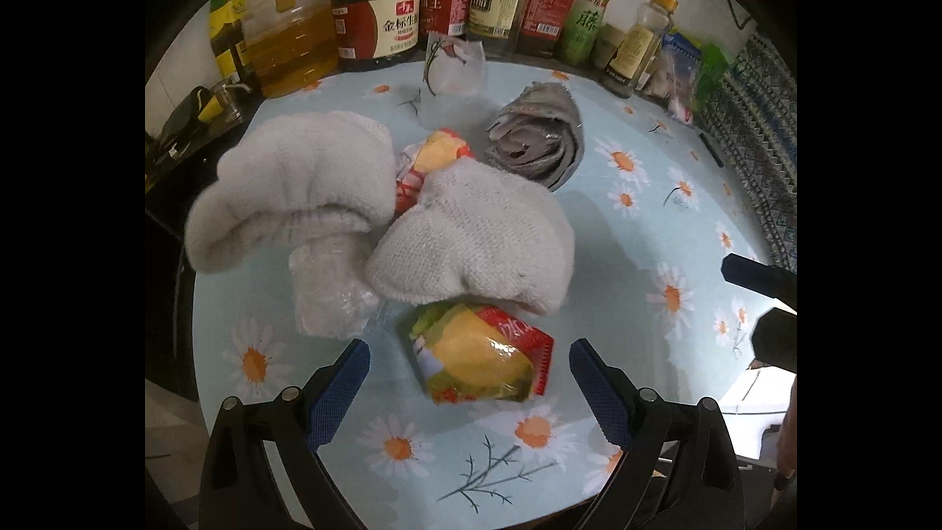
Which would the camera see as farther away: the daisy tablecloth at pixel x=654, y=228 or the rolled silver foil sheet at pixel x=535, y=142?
the daisy tablecloth
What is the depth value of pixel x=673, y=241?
17.4 centimeters
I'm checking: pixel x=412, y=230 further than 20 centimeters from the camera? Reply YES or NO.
NO
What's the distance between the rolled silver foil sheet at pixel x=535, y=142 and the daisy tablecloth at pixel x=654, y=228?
13.7 centimeters
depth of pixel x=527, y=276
8.6 centimeters
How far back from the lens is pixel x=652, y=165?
20.3 centimeters
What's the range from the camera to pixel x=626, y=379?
7.3 centimeters
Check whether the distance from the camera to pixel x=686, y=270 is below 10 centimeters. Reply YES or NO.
NO
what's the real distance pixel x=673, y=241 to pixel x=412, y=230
22.3 centimeters
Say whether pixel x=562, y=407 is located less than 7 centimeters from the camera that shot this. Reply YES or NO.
NO
